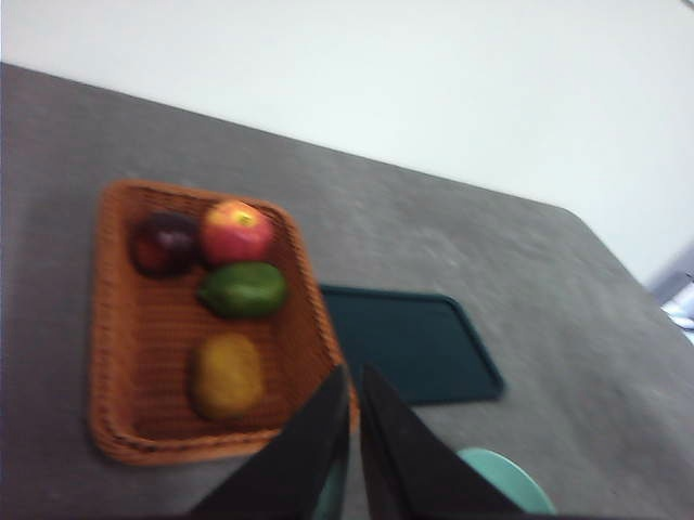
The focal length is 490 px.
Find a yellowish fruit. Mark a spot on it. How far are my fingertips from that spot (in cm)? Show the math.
Where the fingertips would meet: pixel (359, 378), depth ≈ 12.3 cm
Yellowish fruit: pixel (228, 376), depth ≈ 38.4 cm
Forward = object depth − fingertip depth = 38.4 − 12.3 = 26.1 cm
Right of the fingertips ≈ -10.0 cm
Down from the fingertips ≈ 6.1 cm
Distance = √(forward² + right² + down²) = √(26.1² + (-10.0)² + 6.1²) = 28.6 cm
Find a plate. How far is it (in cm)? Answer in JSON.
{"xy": [410, 345], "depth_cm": 59.3}
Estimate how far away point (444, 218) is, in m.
0.900
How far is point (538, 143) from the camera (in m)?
1.050
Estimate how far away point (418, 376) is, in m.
0.559
